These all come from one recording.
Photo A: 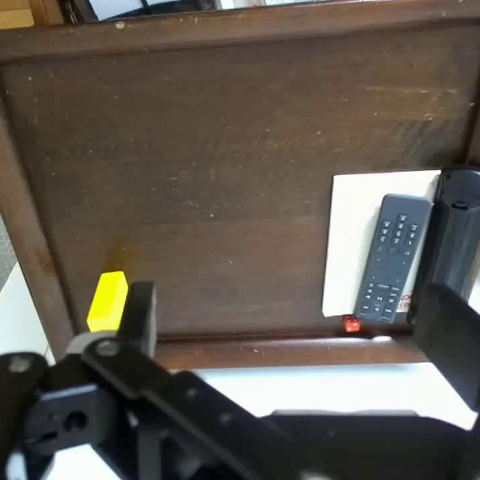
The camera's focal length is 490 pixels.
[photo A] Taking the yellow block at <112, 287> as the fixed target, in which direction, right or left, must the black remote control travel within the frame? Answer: left
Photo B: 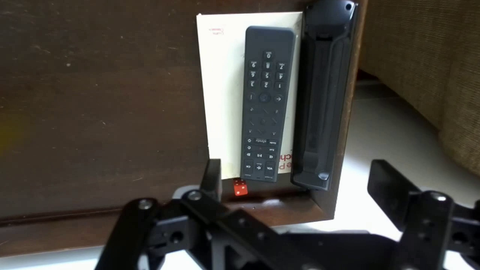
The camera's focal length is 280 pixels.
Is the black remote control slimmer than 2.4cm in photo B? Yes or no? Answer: No
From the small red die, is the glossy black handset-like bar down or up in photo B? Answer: up
